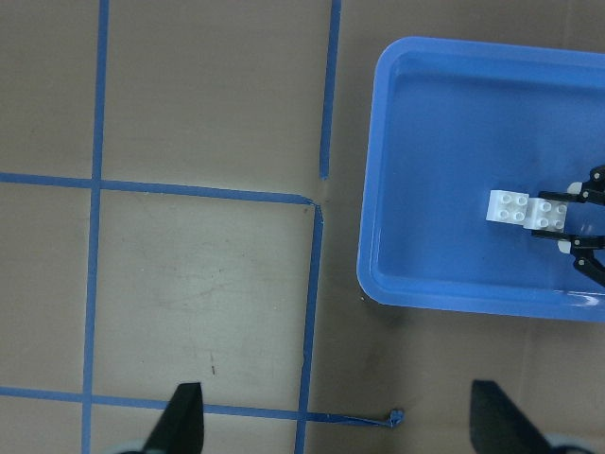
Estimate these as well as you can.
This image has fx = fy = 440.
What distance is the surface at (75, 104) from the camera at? 46.6 cm.
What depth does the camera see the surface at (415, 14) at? 45.4 cm.
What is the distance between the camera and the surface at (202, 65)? 46.1 cm.
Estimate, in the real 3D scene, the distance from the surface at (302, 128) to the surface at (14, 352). 40.6 cm.
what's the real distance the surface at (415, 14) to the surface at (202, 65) 22.8 cm.
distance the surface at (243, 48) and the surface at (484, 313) 38.4 cm.
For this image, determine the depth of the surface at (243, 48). 45.9 cm.
